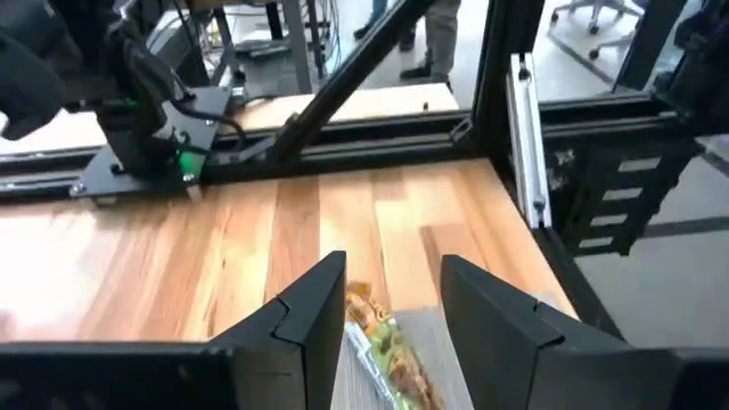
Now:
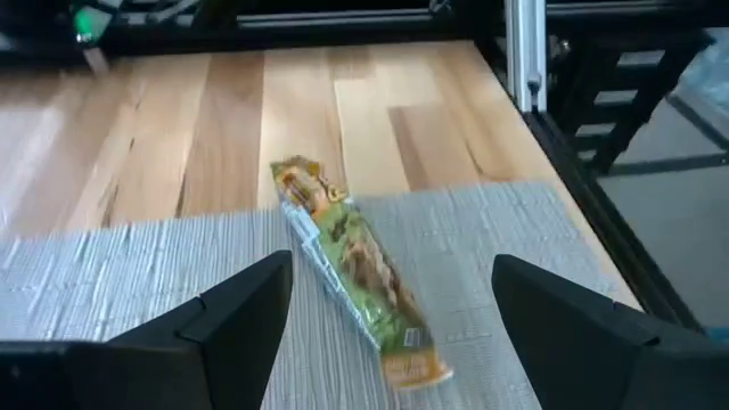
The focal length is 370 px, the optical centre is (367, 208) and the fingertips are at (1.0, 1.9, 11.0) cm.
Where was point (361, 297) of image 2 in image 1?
[404, 403]
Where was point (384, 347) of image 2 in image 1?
out of view
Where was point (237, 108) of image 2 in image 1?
[300, 230]
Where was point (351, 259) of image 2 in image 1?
[396, 371]
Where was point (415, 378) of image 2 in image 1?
out of view
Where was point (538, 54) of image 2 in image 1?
[540, 176]
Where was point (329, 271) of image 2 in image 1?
[380, 380]
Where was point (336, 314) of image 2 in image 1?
out of view
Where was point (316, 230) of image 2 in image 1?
[368, 344]
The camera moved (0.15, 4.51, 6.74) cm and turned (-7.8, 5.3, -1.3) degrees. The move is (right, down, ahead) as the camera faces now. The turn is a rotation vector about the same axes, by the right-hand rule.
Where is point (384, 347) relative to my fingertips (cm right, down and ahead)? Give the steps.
In image 1: out of view, so can't triangulate
Depth ≈ 13.9 cm
Right of the camera = (x - centre x) * depth / focal length = (384 - 367) * 13.9 / 370 = 0.6 cm
Down from the camera = (y - centre y) * depth / focal length = (347 - 208) * 13.9 / 370 = 5.2 cm
Offset = (right, down, depth) - fingertips = (0.6, 5.2, 13.9) - (1.0, 1.9, 11.0) = (-0.4, 3.3, 2.9) cm
Is that point where the fingertips would close? no
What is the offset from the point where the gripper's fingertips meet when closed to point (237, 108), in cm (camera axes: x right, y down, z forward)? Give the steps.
In image 1: (300, 230)
Lens distortion: small
With the camera's turn undone = (300, 230) rotated by (7.8, -5.3, 1.3) degrees = (264, 177)
Disparity in y = 177 - 108 = 69 px
Pixels from centre = 177 - 208 = -31 px
Depth = (focal length * move down - pixels from centre * move ahead) / disparity = (370 * 4.51 - (-31) * 6.74) / 69 = (1668.7 - (-208.94)) / 69 = 1877.64 / 69 = 27.2 cm
Right of the camera = (x - centre x) * depth / focal length = (237 - 367) * 27.2 / 370 = -9.6 cm
Down from the camera = (y - centre y) * depth / focal length = (108 - 208) * 27.2 / 370 = -7.4 cm
Offset = (right, down, depth) - fingertips = (-9.6, -7.4, 27.2) - (1.0, 1.9, 11.0) = (-10.6, -9.3, 16.2) cm
Is that point where the fingertips would close? no
